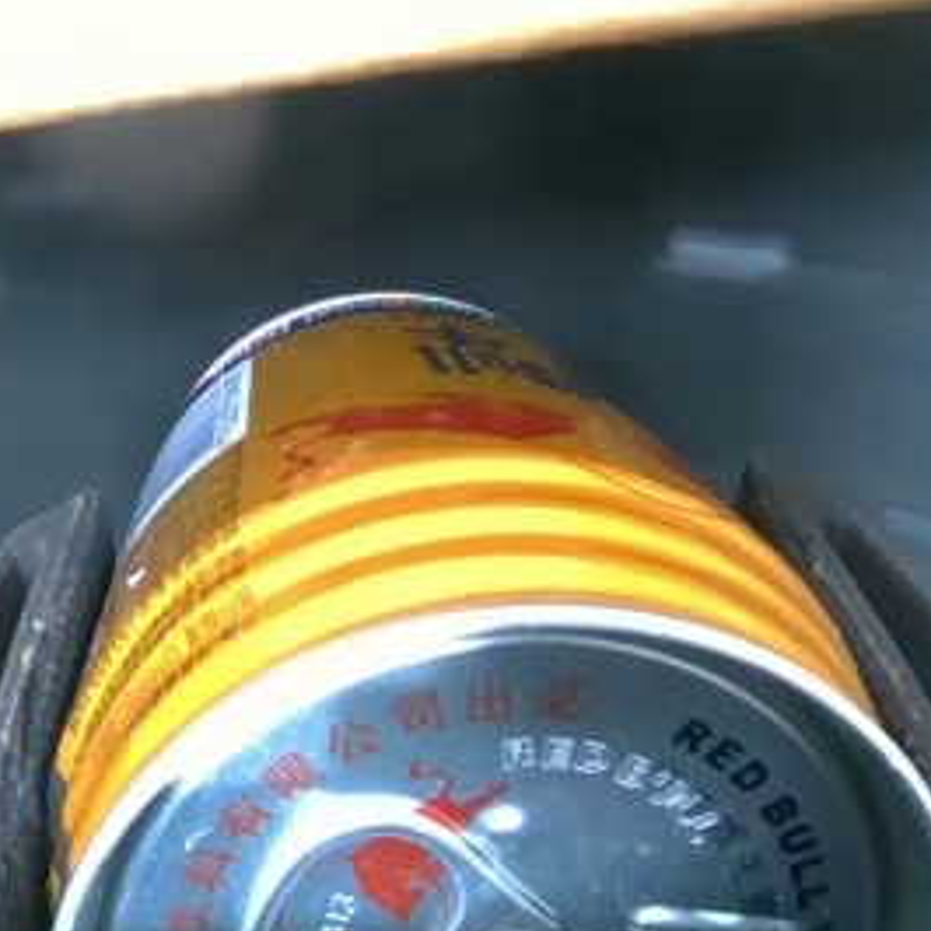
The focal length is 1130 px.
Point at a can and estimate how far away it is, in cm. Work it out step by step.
Location: (512, 901)
Endpoints: (68, 735), (883, 735)
Span in pixels = 883 - 68 = 815 px
True span: about 5.6 cm
Distance = focal length * true span / span in pixels = 1130 * 5.6 / 815 = 7.8 cm
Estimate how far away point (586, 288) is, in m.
0.157
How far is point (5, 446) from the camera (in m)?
0.157
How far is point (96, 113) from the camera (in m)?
0.143
